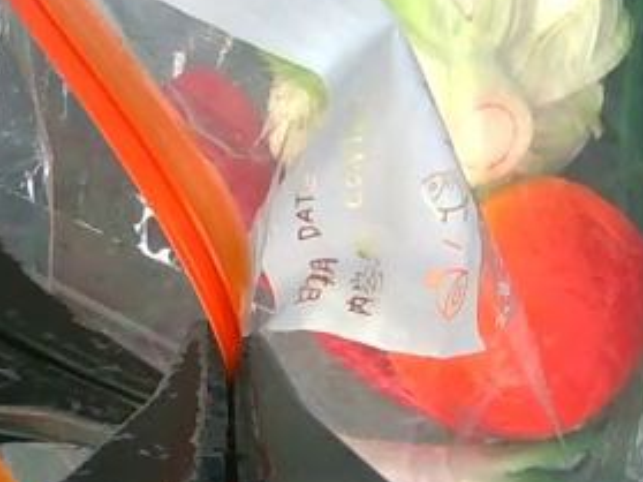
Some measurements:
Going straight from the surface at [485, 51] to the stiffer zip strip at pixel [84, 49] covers 155 millimetres.
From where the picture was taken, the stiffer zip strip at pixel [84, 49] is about 125 millimetres away.
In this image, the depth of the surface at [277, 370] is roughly 124 millimetres.
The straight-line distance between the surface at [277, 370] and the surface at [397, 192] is 49 millimetres.
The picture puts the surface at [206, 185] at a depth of 122 millimetres.
